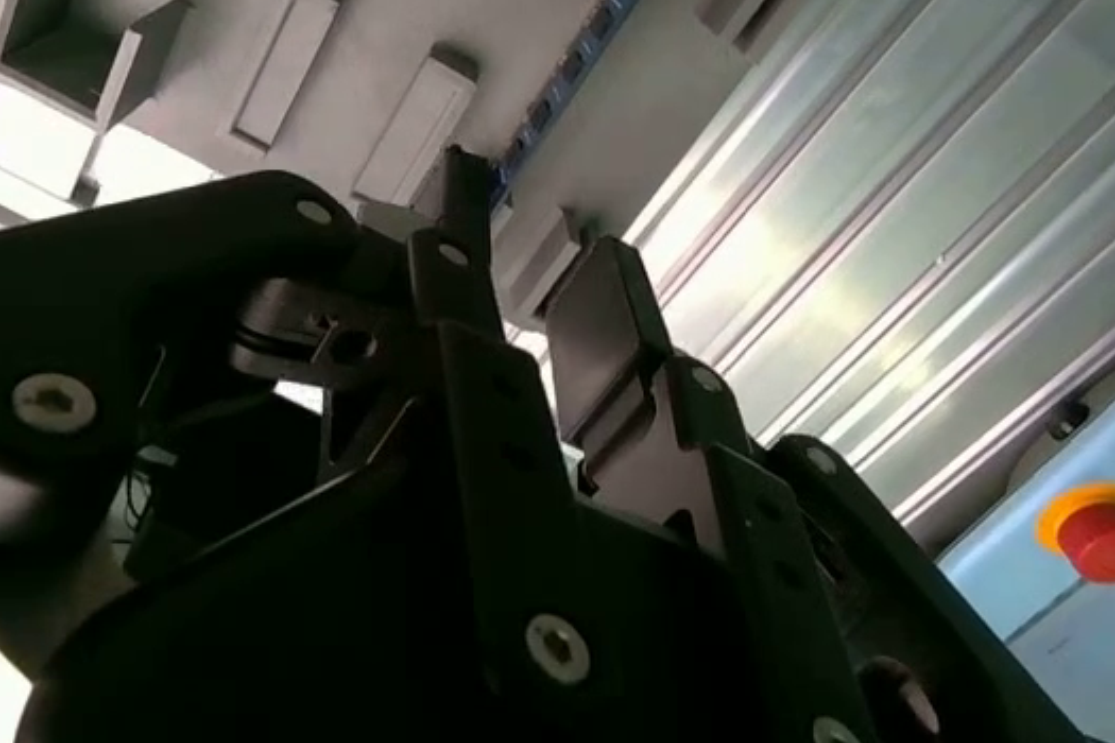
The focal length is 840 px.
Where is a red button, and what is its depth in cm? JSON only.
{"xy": [1107, 544], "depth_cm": 29.9}
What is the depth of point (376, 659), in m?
0.07
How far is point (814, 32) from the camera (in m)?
0.26
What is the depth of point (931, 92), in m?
0.27
